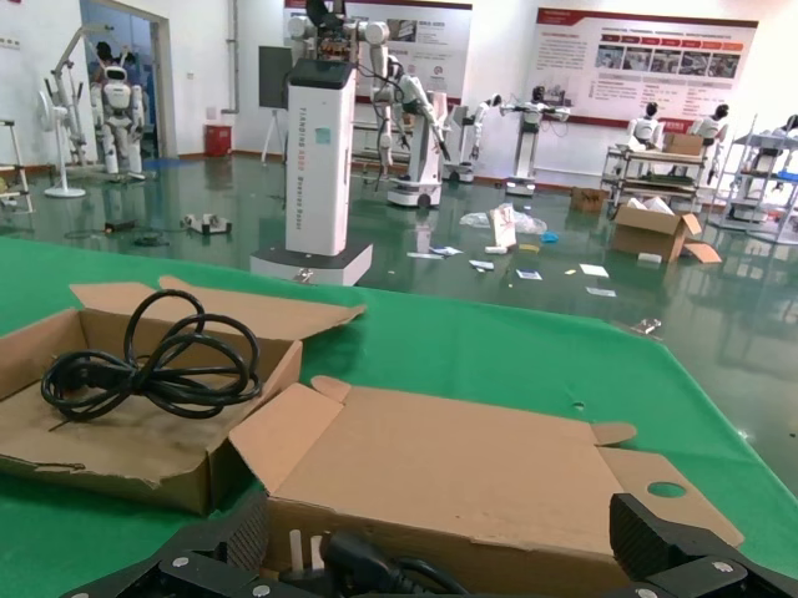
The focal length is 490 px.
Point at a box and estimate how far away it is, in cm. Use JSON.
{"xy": [483, 491], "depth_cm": 32.6}
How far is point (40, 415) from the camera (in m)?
0.42
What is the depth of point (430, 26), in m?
6.64
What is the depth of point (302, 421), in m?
0.39
